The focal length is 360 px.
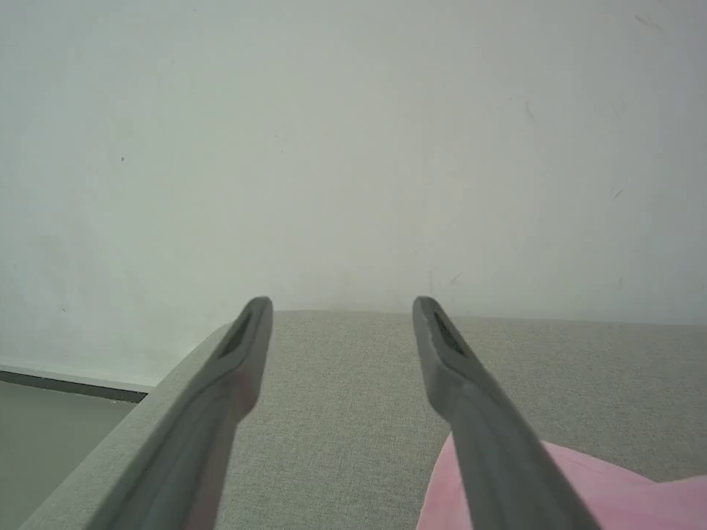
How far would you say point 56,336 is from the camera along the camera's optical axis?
883 millimetres

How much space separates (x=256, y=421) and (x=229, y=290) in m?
0.415

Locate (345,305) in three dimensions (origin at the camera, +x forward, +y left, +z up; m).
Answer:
(0.637, 0.015, -0.071)

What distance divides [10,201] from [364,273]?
2.469 feet

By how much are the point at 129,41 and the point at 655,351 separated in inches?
30.44

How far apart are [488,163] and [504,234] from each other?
0.107 meters

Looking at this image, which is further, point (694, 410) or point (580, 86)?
point (580, 86)

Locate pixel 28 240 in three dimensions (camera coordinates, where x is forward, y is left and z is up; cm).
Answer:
(75.6, 70.4, 5.3)

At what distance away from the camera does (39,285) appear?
0.812m

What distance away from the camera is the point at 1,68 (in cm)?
58.6

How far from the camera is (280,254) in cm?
62.2

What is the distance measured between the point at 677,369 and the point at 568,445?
0.153m

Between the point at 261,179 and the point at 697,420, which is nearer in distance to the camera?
the point at 697,420

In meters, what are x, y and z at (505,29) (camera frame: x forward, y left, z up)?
(0.410, -0.179, 0.277)

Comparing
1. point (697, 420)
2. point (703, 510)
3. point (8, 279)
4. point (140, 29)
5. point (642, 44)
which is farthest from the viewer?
point (8, 279)

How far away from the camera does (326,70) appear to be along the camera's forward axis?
476 millimetres

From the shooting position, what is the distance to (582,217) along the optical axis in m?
0.482

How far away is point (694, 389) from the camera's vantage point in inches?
11.07

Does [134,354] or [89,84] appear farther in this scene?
[134,354]

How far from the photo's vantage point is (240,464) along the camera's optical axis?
0.889 feet

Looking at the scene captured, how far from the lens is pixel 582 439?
24.7 centimetres

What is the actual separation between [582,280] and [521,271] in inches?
3.39

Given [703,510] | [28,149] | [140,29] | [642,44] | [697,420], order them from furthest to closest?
[28,149], [140,29], [642,44], [697,420], [703,510]
